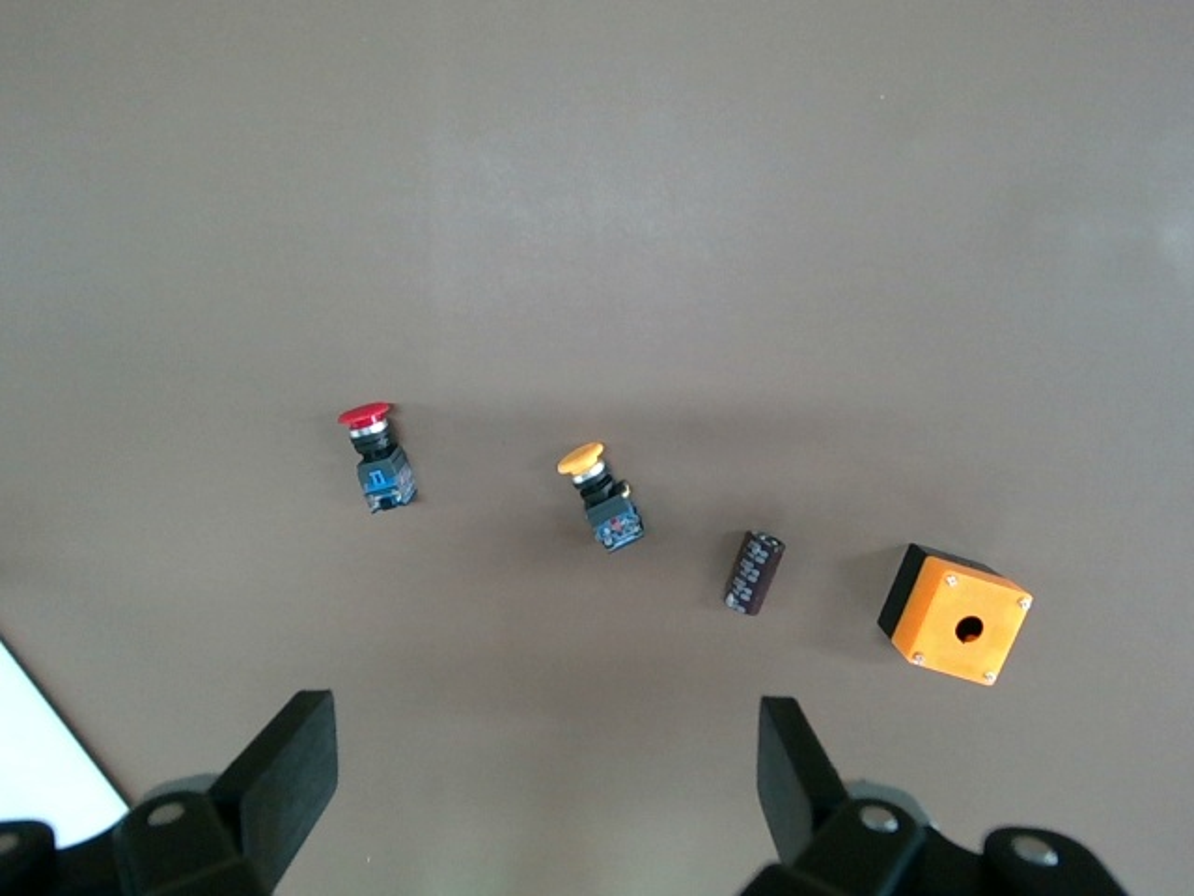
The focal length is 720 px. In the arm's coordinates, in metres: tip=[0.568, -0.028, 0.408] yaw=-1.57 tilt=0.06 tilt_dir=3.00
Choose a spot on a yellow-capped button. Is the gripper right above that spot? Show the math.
Yellow-capped button: at (579, 462)
Where the gripper would land: (586, 437)
Gap right in the image ≈ -0.006 m
Gap up in the image ≈ -0.014 m
Image right, in the arm's axes = (cos(yaw), sin(yaw)) = (cos(-1.57), sin(-1.57)) = (0.001, -1.000)
Image up, in the arm's axes = (-sin(yaw), cos(yaw)) = (1.000, 0.001)
Move = gap right × image right + gap up × image up = -0.006 × (0.001, -1.000) + (-0.014) × (1.000, 0.001) = (-0.014, 0.006) m
Goal = tip + move = (0.568, -0.028) + (-0.014, 0.006) = (0.554, -0.022) m
Distance to move = √((-0.014)² + 0.006²) = 0.015 m
Lined up (within 0.02 m)? 0.015 < 0.02, so yes
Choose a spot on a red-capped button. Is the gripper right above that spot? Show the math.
Red-capped button: at (366, 415)
Where the gripper would land: (586, 437)
Gap right in the image ≈ -0.162 m
Gap up in the image ≈ 0.023 m
Image right, in the arm's axes = (cos(yaw), sin(yaw)) = (cos(-1.57), sin(-1.57)) = (0.001, -1.000)
Image up, in the arm's axes = (-sin(yaw), cos(yaw)) = (1.000, 0.001)
Move = gap right × image right + gap up × image up = -0.162 × (0.001, -1.000) + 0.023 × (1.000, 0.001) = (0.023, 0.162) m
Goal = tip + move = (0.568, -0.028) + (0.023, 0.162) = (0.591, 0.134) m
Distance to move = √(0.023² + 0.162²) = 0.164 m
Lined up (within 0.02 m)? 0.164 ≥ 0.02, so no
